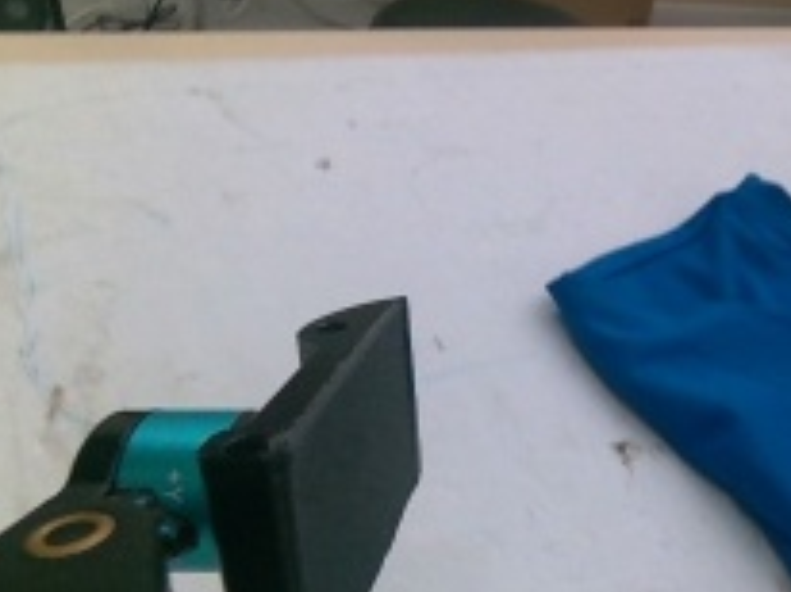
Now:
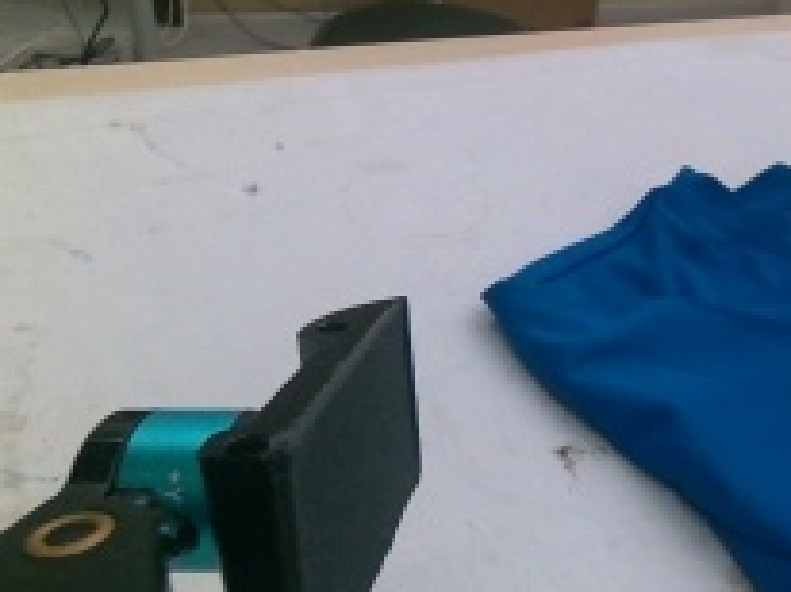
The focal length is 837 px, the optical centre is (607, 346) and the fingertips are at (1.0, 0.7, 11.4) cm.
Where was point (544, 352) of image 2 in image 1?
[606, 348]
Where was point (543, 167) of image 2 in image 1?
[608, 163]
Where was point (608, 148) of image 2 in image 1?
[673, 149]
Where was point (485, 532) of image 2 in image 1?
[543, 520]
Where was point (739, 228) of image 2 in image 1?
out of view
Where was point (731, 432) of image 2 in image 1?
[789, 441]
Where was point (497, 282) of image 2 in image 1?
[562, 274]
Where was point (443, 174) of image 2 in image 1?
[510, 164]
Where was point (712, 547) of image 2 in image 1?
[765, 554]
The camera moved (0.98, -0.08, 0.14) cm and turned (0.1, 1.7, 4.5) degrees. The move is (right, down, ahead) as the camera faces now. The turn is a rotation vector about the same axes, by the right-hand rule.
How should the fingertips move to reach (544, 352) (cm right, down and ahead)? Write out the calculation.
Same point in image 1: (606, 348)
Lens distortion: small
Corrected for the turn = (606, 348) rotated by (-0.1, -1.7, -4.5) degrees = (581, 351)
Disparity in x = 581 − 544 = 37 px
Pixels from centre = 581 − 607 = -26 px
Depth = (focal length × move right − pixels from centre × move ahead) ÷ disparity = (837 × 0.98 − (-26) × 0.14) ÷ 37 = (820.26 − (-3.64)) ÷ 37 = 823.9 ÷ 37 = 22.3 cm
Right of the camera = (x − centre x) × depth ÷ focal length = (544 − 607) × 22.3 ÷ 837 = -1.7 cm
Down from the camera = (y − centre y) × depth ÷ focal length = (352 − 346) × 22.3 ÷ 837 = 0.2 cm
Offset = (right, down, depth) − fingertips = (-1.7, 0.2, 22.3) − (1.0, 0.7, 11.4) = (-2.7, -0.5, 10.9) cm
Between the fingers? no
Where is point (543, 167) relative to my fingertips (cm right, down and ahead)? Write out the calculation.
Same point in image 1: (608, 163)
Lens distortion: small
Corrected for the turn = (608, 163) rotated by (-0.1, -1.7, -4.5) degrees = (569, 166)
Disparity in x = 569 − 543 = 26 px
Pixels from centre = 569 − 607 = -38 px
Depth = (focal length × move right − pixels from centre × move ahead) ÷ disparity = (837 × 0.98 − (-38) × 0.14) ÷ 26 = (820.26 − (-5.32)) ÷ 26 = 825.58 ÷ 26 = 31.8 cm
Right of the camera = (x − centre x) × depth ÷ focal length = (543 − 607) × 31.8 ÷ 837 = -2.4 cm
Down from the camera = (y − centre y) × depth ÷ focal length = (167 − 346) × 31.8 ÷ 837 = -6.8 cm
Offset = (right, down, depth) − fingertips = (-2.4, -6.8, 31.8) − (1.0, 0.7, 11.4) = (-3.4, -7.5, 20.4) cm
Between the fingers? no
